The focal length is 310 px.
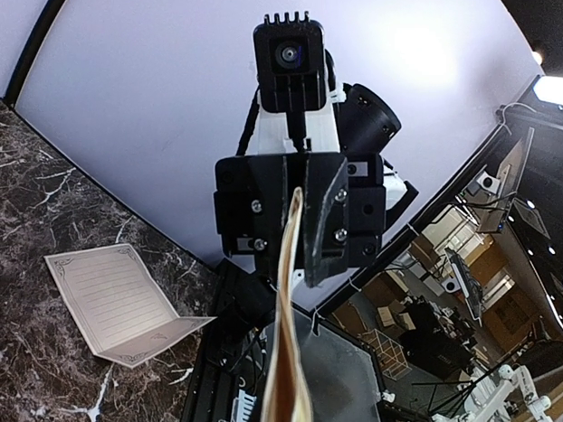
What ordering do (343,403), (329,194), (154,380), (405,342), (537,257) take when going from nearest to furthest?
(329,194) → (154,380) → (343,403) → (405,342) → (537,257)

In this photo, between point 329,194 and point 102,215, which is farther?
point 102,215

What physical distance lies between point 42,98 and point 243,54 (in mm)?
520

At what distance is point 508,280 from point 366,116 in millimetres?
5572

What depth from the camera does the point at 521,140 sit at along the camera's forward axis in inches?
20.27

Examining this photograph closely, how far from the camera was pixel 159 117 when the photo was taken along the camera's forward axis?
2.000 feet

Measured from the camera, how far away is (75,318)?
34.7cm

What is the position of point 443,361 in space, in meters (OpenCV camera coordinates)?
(1.863, 1.717, 2.954)

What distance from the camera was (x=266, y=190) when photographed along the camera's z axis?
0.14m

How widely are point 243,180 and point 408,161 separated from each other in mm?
568

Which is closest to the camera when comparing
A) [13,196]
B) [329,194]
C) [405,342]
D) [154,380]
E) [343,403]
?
[329,194]

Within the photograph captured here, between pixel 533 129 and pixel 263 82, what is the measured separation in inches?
23.46

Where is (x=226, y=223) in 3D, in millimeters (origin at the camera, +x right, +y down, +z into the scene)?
(-34, 8, 190)

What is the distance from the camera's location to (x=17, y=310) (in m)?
0.28

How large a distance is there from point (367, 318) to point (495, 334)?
9.240 feet

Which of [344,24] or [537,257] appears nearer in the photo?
[344,24]

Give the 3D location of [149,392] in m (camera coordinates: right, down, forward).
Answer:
(-0.179, 0.248, 0.348)

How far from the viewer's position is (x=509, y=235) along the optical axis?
4556 mm

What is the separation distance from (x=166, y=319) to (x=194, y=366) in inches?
3.61

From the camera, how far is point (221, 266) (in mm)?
715

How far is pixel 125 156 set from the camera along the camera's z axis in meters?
0.64

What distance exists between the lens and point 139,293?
0.47 m

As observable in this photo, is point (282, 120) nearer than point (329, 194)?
No
